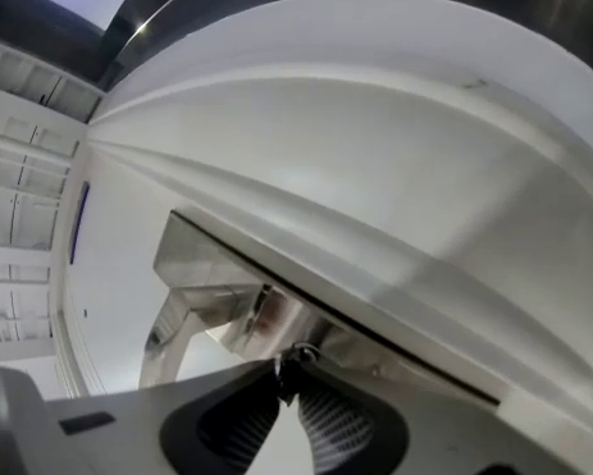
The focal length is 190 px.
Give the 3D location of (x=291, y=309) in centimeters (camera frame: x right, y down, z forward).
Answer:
(-0.3, 4.5, 11.6)

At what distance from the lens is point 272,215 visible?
109mm

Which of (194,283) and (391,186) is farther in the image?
(194,283)

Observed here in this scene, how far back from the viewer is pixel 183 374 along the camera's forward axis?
0.524ft

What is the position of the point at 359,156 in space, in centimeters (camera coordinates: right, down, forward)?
(2.9, -3.7, 8.5)

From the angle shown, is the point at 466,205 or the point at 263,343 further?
the point at 263,343

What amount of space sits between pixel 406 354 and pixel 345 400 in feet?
0.18

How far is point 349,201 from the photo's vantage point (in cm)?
8.8

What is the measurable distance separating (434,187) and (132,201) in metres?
0.36

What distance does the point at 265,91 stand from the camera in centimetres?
10.6

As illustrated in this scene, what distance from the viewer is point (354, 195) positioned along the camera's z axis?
0.285 feet

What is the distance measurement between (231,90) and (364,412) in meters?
0.20

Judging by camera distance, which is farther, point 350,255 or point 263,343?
point 263,343

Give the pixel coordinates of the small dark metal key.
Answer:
(295,357)

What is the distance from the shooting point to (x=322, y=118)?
9.2 centimetres

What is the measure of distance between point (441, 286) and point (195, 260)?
0.594 feet

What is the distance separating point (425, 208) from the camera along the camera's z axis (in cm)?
7.3

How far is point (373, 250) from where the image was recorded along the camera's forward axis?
3.33 inches
